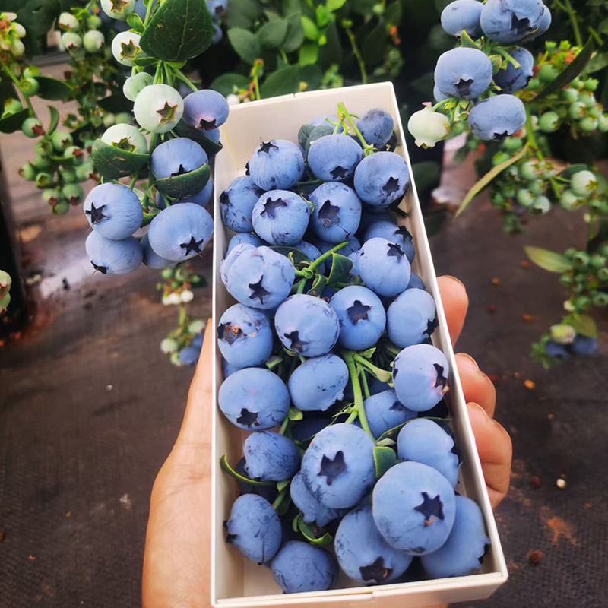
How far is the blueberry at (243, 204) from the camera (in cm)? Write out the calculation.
Opposite edges: (240, 176), (240, 233)
Real size ≈ 2.2 cm
Size in pixels = 233 − 176 = 57 px
Focal length ≈ 560 px
Distance from the camera = focal length × real size ÷ size in pixels = 560 × 2.2 ÷ 57 = 21.6 cm
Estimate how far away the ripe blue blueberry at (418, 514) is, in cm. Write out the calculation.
Opposite edges: (413, 461), (414, 556)
Real size ≈ 2.4 cm
Size in pixels = √((414 − 413)² + (556 − 461)²) = 95 px
Distance from the camera = focal length × real size ÷ size in pixels = 560 × 2.4 ÷ 95 = 14.1 cm
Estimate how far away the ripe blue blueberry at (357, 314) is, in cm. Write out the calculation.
Opposite edges: (357, 285), (357, 351)
Real size ≈ 2.1 cm
Size in pixels = 351 − 285 = 66 px
Distance from the camera = focal length × real size ÷ size in pixels = 560 × 2.1 ÷ 66 = 17.8 cm
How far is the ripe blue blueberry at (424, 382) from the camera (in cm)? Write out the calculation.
Opposite edges: (421, 343), (421, 412)
Real size ≈ 2.1 cm
Size in pixels = 412 − 343 = 69 px
Distance from the camera = focal length × real size ÷ size in pixels = 560 × 2.1 ÷ 69 = 17.0 cm
